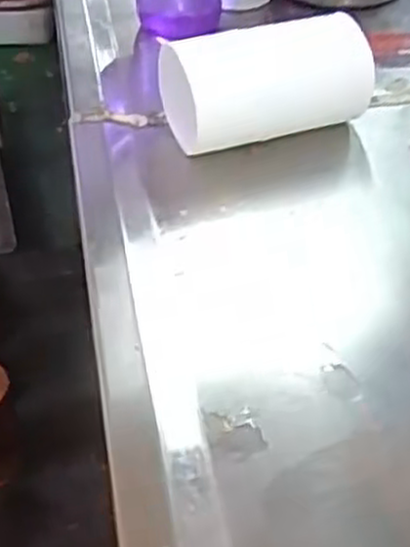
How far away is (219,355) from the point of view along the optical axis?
2.192ft

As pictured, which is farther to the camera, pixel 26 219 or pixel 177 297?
pixel 26 219

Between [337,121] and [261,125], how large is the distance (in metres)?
0.061

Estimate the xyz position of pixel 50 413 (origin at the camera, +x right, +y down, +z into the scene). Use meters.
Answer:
(-0.215, 0.196, 1.042)

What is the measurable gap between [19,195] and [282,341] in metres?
1.304

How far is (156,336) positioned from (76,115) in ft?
0.683

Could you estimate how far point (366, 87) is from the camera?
52.3 cm

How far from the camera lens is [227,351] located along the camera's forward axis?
2.189ft

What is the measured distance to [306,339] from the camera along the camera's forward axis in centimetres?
66.0

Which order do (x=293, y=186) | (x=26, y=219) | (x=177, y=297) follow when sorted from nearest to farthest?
(x=293, y=186) < (x=177, y=297) < (x=26, y=219)

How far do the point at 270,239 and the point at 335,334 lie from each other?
4.44 inches

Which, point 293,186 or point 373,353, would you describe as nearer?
point 293,186

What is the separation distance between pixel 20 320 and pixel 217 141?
0.780m

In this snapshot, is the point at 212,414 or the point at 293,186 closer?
the point at 293,186

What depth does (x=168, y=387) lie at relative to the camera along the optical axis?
68.2cm

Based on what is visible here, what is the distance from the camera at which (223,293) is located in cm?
63.8

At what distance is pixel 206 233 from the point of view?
598 millimetres

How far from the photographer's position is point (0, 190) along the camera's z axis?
1.390 metres

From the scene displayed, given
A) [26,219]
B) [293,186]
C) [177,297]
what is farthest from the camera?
[26,219]

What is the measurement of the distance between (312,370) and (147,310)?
15.5 centimetres

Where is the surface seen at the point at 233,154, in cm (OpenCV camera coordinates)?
(2.0, -8.2, 53.6)

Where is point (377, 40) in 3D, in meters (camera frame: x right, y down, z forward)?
(0.141, -0.190, 0.644)

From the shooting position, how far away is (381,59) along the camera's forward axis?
61.7 centimetres
